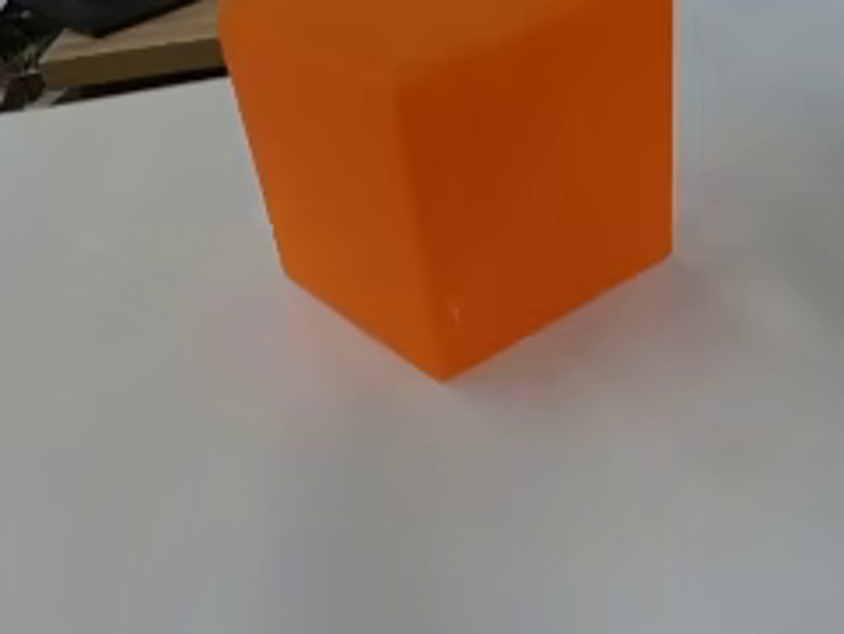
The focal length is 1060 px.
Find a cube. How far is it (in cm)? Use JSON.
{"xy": [457, 166], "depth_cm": 14.4}
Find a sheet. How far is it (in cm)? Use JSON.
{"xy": [348, 593], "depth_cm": 13.1}
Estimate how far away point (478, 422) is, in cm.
15.3
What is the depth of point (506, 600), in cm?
12.7
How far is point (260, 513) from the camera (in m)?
0.145
